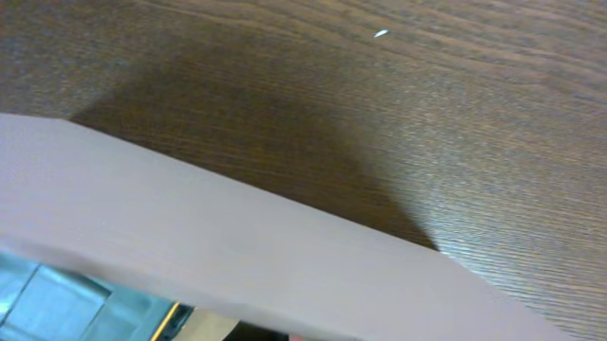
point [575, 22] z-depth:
6.0 inches
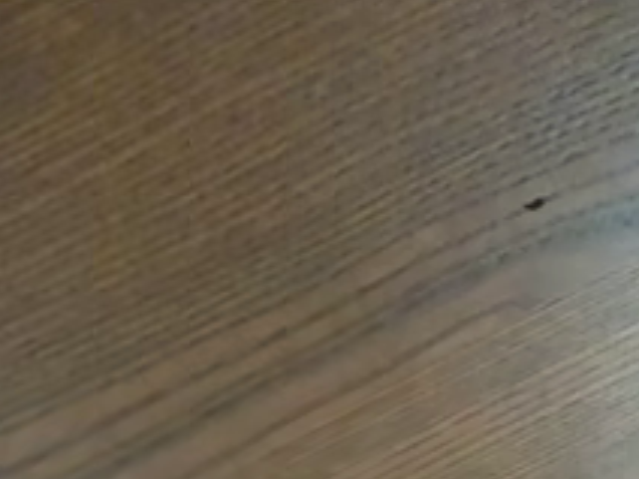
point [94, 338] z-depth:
8.3 inches
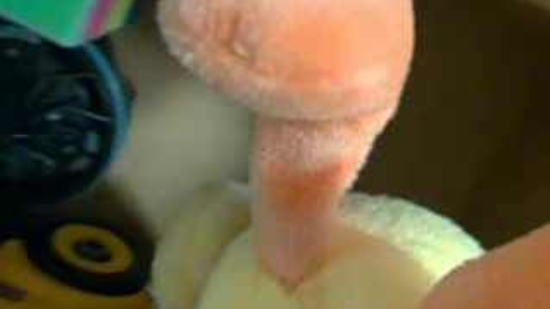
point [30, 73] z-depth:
6.0 inches
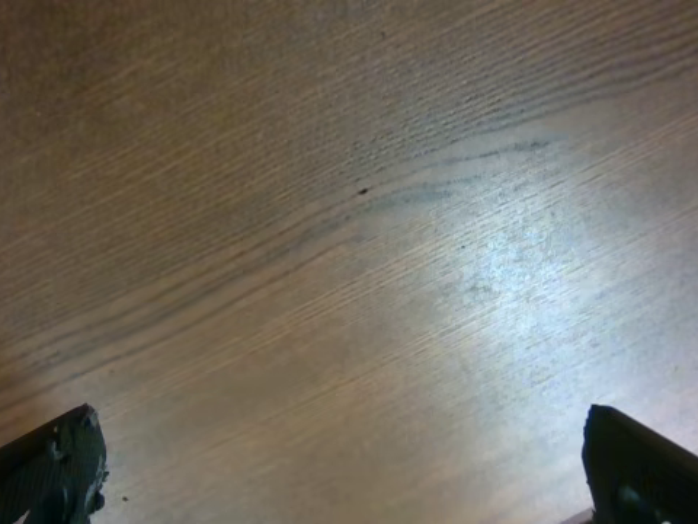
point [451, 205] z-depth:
8.8 inches
